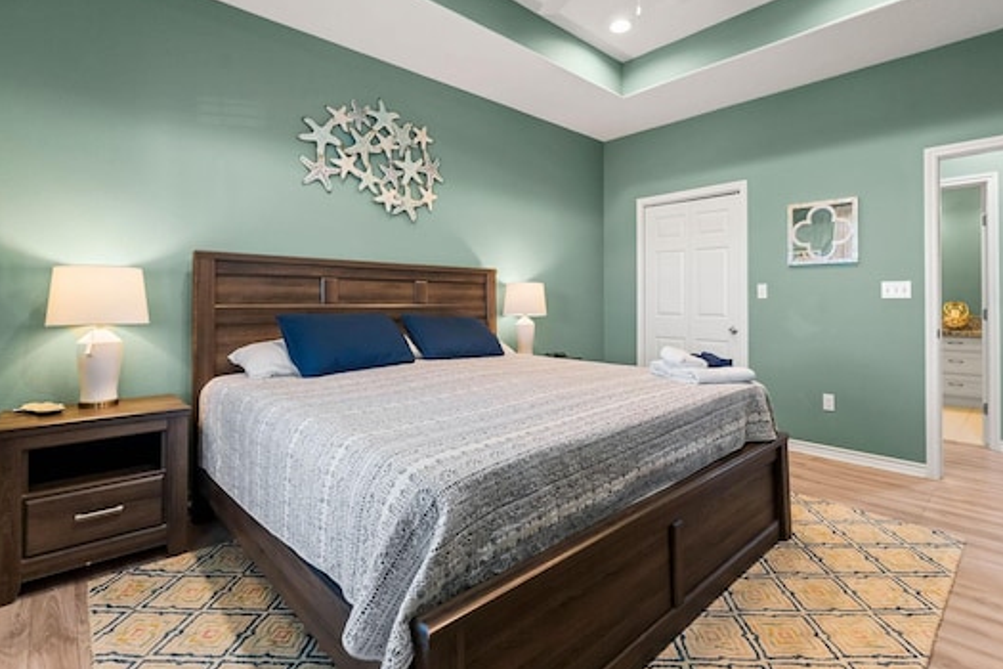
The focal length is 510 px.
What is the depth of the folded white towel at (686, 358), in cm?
253.3
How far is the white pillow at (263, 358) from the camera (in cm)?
260.0
